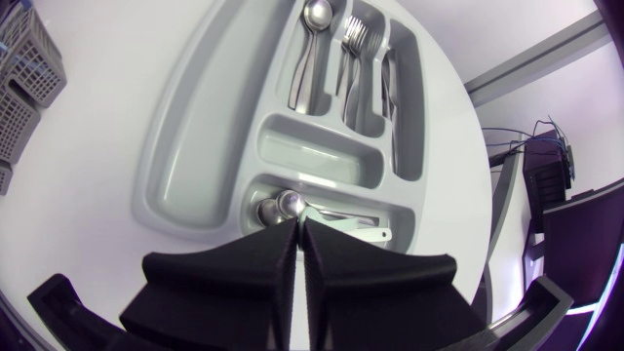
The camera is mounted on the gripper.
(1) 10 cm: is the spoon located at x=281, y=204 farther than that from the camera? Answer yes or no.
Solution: yes
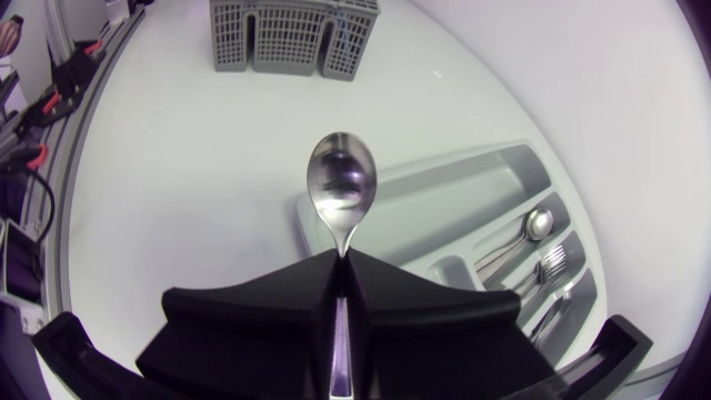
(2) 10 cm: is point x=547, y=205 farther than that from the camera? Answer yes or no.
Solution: yes
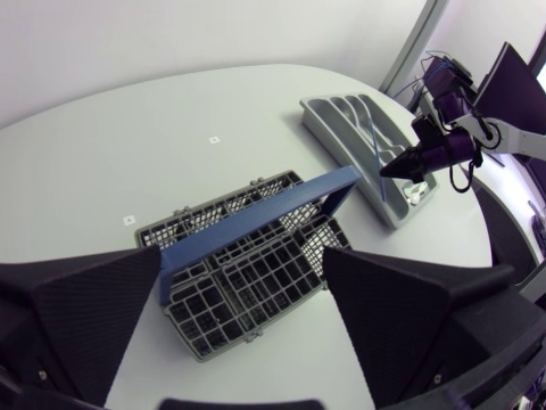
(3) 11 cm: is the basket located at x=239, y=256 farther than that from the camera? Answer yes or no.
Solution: yes
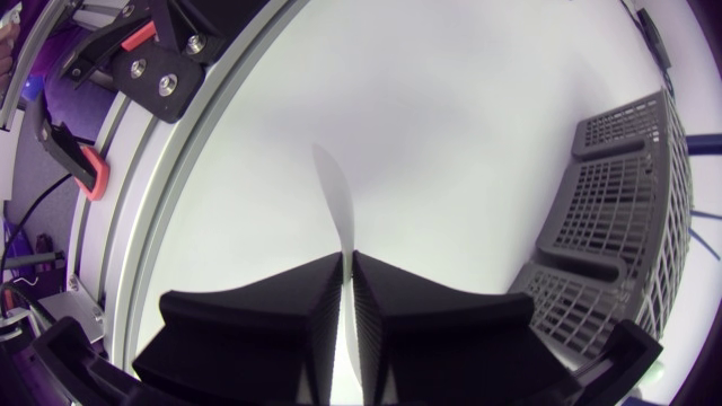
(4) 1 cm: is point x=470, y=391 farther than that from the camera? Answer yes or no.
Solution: yes
